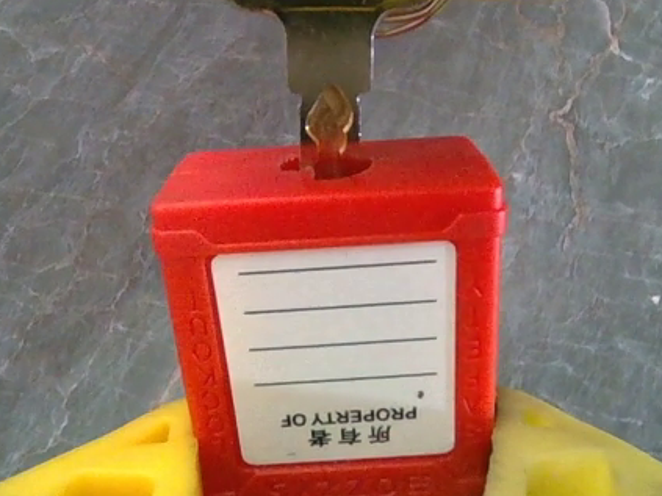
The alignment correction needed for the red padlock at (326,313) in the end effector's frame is 3 mm left and 28 mm up.
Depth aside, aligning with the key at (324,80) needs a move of 3 mm left and 53 mm up.
